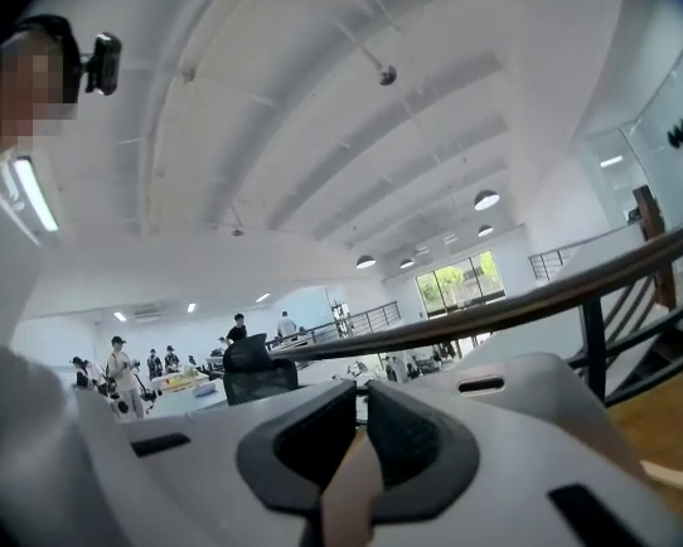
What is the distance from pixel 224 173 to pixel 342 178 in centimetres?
218.8

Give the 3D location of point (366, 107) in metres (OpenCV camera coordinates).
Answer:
(0.305, -2.447, 2.314)

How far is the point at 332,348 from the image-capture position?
2.676 feet

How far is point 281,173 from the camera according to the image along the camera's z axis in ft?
10.568

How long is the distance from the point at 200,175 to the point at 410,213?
5.049m

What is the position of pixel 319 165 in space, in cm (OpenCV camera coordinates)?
(-43.5, -201.0, 333.6)

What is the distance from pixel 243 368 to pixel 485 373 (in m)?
1.032

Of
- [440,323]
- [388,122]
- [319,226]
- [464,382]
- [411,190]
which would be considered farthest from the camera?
[319,226]

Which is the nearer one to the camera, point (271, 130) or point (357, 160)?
point (271, 130)

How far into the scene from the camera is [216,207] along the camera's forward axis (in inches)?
130.76

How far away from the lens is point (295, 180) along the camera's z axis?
3549mm

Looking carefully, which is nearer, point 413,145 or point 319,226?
point 413,145

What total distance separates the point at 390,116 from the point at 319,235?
3698mm

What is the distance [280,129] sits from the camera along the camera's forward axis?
6.957 feet

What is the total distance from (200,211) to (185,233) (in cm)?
78.1

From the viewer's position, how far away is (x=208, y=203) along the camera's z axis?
312.8 cm

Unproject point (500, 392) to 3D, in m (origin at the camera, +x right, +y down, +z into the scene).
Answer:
(0.252, 0.189, 0.210)

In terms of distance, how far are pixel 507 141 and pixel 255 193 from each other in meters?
5.440

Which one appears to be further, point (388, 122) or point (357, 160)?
point (357, 160)

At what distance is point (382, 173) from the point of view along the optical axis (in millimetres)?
3895

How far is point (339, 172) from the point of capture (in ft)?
11.270

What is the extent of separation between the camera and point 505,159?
337.3 cm

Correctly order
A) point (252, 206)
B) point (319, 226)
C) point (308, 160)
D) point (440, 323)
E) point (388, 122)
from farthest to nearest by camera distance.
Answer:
point (319, 226) > point (252, 206) > point (308, 160) > point (388, 122) > point (440, 323)
